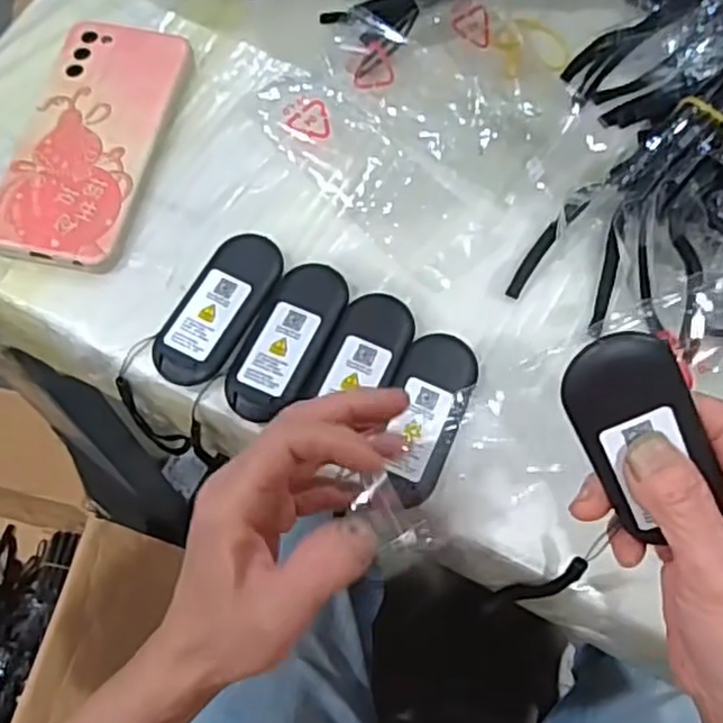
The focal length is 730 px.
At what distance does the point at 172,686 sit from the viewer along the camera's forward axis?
10.99 inches

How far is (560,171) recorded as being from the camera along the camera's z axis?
0.44 meters

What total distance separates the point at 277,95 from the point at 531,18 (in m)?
0.17

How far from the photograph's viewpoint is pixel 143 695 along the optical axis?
0.922 feet

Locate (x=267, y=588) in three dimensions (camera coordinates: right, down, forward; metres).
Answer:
(-0.034, 0.083, 0.253)

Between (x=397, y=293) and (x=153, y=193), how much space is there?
6.07 inches

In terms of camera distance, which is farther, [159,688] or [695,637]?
[159,688]

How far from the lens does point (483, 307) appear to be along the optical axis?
404mm

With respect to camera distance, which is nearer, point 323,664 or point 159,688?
point 159,688

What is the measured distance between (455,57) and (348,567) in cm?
32.7

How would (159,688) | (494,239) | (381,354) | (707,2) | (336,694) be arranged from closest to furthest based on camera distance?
(159,688)
(381,354)
(494,239)
(707,2)
(336,694)

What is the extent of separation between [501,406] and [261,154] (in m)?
0.21

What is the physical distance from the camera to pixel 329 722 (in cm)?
51.5

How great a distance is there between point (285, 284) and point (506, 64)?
0.20 m

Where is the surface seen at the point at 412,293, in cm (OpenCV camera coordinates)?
(2.7, -3.3, 40.6)

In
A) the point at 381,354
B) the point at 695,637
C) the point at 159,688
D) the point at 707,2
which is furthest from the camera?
the point at 707,2

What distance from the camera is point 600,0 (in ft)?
1.68

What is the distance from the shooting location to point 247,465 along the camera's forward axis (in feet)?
0.89

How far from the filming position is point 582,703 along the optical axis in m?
0.54

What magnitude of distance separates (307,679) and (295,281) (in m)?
0.30

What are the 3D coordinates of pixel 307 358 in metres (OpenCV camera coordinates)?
(-0.028, 0.002, 0.382)

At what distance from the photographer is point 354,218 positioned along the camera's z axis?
431mm

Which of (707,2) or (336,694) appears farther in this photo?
(336,694)
